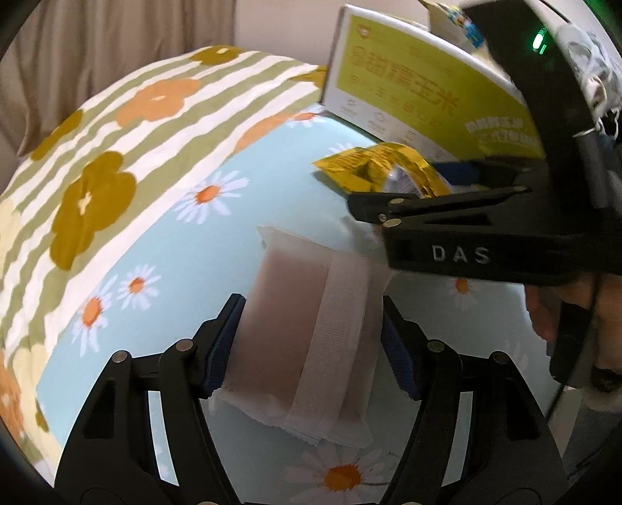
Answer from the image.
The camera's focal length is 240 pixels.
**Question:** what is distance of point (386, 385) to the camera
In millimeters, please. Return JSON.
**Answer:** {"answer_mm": 121}

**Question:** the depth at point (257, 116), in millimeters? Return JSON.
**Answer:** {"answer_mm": 531}

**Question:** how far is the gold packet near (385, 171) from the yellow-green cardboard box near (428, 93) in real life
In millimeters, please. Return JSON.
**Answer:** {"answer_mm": 89}

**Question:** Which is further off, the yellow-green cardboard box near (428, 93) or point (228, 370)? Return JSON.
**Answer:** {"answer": "yellow-green cardboard box near (428, 93)"}

